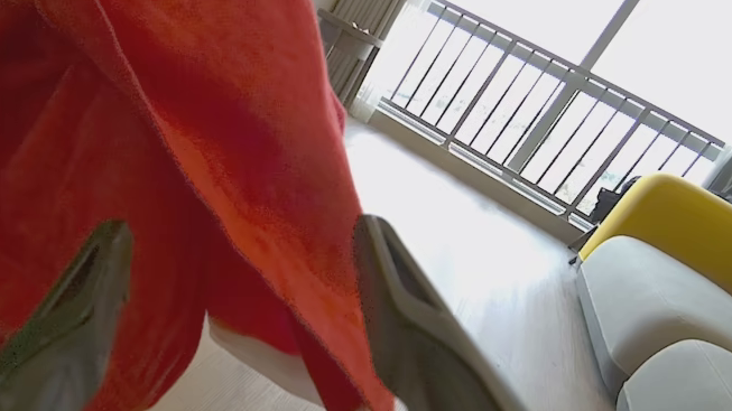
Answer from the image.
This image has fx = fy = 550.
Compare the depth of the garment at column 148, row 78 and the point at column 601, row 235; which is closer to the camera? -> the garment at column 148, row 78
